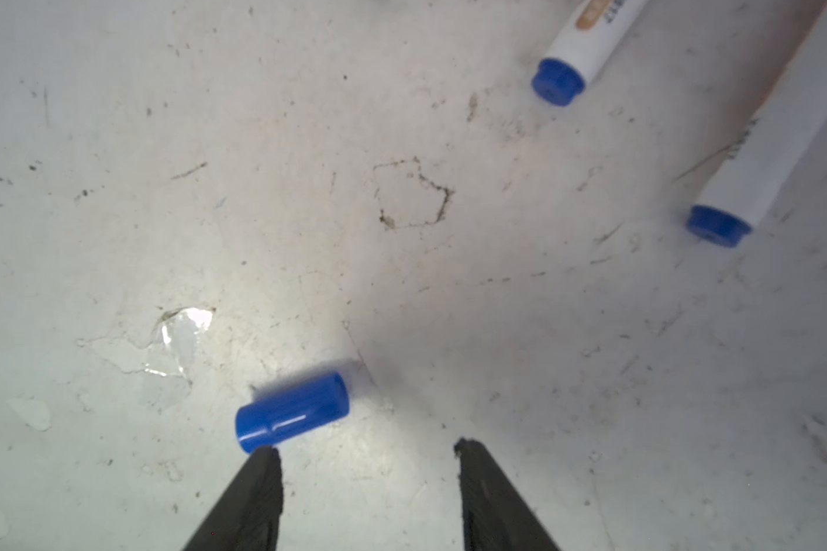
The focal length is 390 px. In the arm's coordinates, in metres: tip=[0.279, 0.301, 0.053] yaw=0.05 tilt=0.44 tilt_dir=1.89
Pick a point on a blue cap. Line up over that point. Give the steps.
Blue cap: pixel (286, 414)
Going straight down, the gripper lands at: (372, 400)
Error right in the picture ~ -0.025 m
Error up in the picture ~ -0.001 m
Picture right, in the arm's axes = (cos(yaw), sin(yaw)) = (cos(0.05), sin(0.05)) = (0.999, 0.050)
Picture up, in the arm's axes = (-sin(yaw), cos(yaw)) = (-0.050, 0.999)
Move = error right * picture right + error up * picture up = -0.025 * (0.999, 0.050) + (-0.001) * (-0.050, 0.999) = (-0.025, -0.002) m
Goal = tip + move = (0.279, 0.301) + (-0.025, -0.002) = (0.254, 0.299) m
Length of the move = sqrt((-0.025)**2 + (-0.002)**2) = 0.025 m
Lined up already (within 0.02 m)? 0.025 >= 0.02, so no
